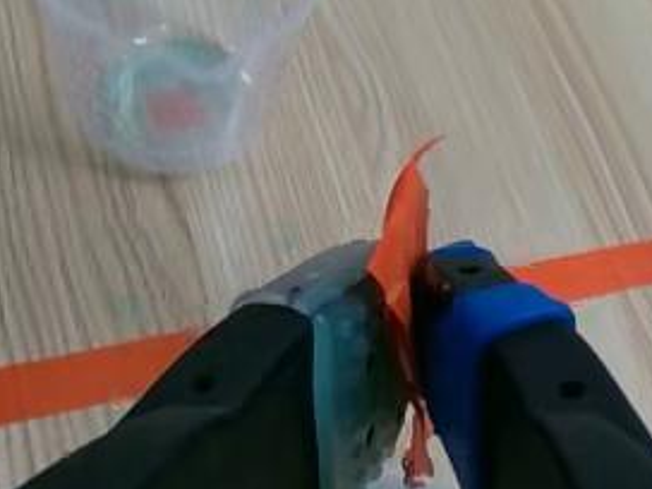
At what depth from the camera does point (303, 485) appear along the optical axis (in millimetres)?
106

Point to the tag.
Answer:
[408,269]

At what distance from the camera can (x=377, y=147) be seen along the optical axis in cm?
39.5

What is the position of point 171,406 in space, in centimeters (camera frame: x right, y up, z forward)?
(-1.4, -1.5, 9.0)

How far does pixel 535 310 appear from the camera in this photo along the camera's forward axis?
103 mm

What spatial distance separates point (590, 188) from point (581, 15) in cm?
10.0

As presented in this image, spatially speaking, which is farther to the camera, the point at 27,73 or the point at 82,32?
the point at 27,73

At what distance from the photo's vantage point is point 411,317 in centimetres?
12.0

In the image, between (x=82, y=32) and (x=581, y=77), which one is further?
(x=581, y=77)

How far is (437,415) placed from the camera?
120 millimetres

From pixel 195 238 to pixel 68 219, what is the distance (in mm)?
44

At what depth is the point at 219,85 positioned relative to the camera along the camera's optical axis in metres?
0.30

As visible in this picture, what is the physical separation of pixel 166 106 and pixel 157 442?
0.796 feet

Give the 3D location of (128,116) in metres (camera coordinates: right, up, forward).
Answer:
(-0.063, 0.042, 0.327)

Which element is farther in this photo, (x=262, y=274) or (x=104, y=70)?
(x=262, y=274)

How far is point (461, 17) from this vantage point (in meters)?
0.44

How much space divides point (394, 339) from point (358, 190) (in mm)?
265

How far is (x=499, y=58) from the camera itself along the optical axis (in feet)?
1.40
